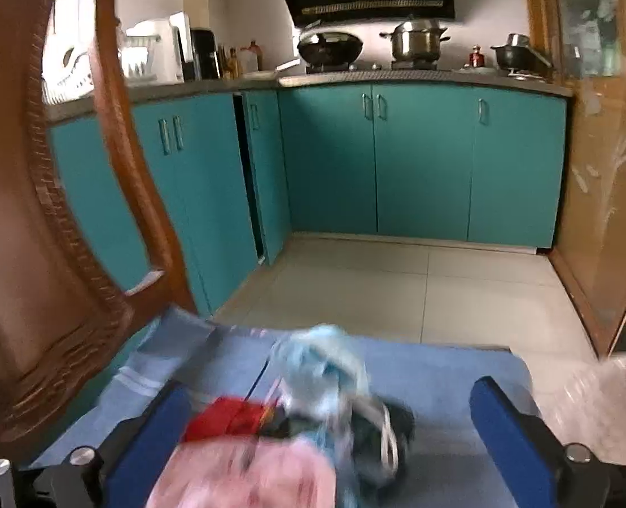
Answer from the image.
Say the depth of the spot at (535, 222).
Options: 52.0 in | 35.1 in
52.0 in
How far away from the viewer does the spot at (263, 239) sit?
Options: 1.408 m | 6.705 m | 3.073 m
1.408 m
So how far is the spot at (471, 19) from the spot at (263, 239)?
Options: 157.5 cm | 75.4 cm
157.5 cm
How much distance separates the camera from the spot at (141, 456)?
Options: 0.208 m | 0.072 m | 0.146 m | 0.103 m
0.072 m
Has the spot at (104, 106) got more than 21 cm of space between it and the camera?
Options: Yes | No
Yes
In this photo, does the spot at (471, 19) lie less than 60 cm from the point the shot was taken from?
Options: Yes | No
No
